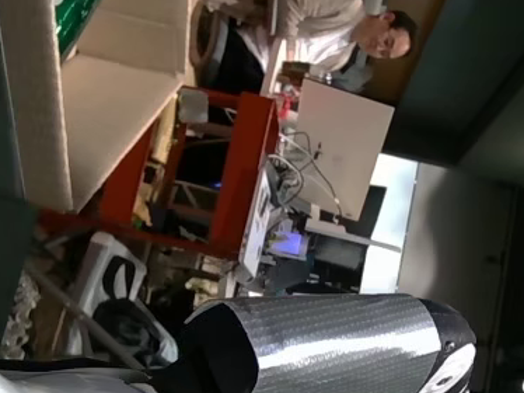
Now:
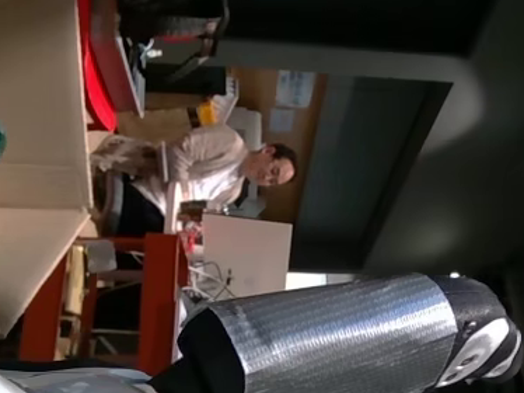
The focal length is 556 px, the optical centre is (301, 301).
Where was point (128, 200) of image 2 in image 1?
[230, 48]
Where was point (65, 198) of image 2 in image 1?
[159, 59]
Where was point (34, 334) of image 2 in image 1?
[119, 176]
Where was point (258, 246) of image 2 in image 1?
[353, 124]
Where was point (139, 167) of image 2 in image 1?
[247, 14]
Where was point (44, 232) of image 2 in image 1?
[133, 96]
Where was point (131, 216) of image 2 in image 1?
[230, 67]
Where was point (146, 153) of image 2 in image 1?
out of view
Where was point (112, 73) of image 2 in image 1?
out of view
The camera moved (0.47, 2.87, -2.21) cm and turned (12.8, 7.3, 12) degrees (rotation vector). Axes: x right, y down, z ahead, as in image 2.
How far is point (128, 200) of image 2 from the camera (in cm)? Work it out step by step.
Match in image 1: (230, 48)
Lens distortion: small
With the camera's turn undone = (230, 48) rotated by (-12.8, -7.3, -12) degrees = (127, 207)
Disparity in y = 207 - 200 = 7 px, too small to triangulate
Estimated depth ≈ 227.2 cm
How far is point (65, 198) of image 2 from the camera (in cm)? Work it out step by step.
Match in image 1: (159, 59)
Lens distortion: small
With the camera's turn undone = (159, 59) rotated by (-12.8, -7.3, -12) degrees = (58, 228)
Disparity in y = 228 - 198 = 30 px
Pixels from centre = 228 - 301 = -73 px
Depth = (focal length · move down - pixels from centre · move ahead) / disparity = (556 · 2.87 - (-73) · (-2.21)) / 30 = (1595.72 - 161.33) / 30 = 1434.39 / 30 = 47.8 cm
